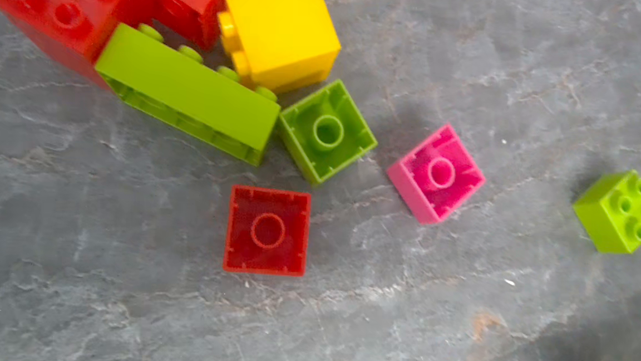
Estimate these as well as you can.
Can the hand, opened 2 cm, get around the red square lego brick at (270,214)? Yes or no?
No

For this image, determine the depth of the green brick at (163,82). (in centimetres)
Roughly 13.6 cm

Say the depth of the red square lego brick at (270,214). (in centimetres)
Roughly 15.0 cm

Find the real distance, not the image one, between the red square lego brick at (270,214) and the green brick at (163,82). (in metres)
Roughly 0.060 m

